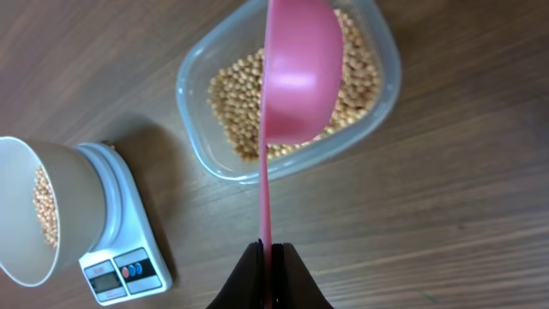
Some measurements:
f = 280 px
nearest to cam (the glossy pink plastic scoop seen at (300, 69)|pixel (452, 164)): the glossy pink plastic scoop seen at (300, 69)
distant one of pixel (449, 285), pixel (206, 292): pixel (206, 292)
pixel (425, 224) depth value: 0.222 m
